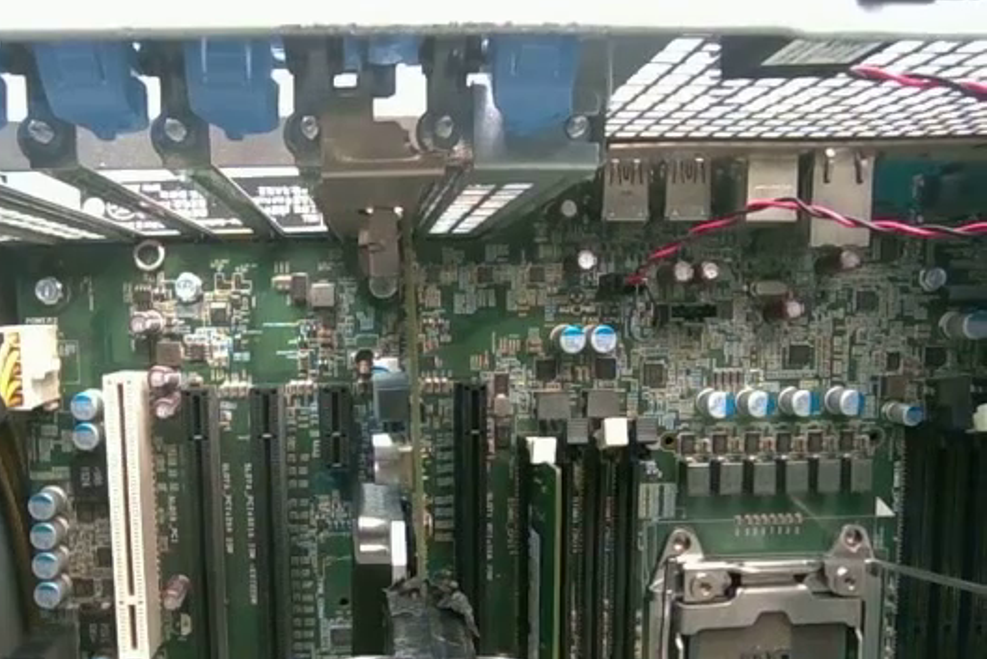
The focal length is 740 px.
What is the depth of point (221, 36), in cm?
7.3
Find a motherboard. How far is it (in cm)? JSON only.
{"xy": [637, 456], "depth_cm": 21.9}
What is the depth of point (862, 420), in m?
0.229
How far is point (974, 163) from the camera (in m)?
0.210
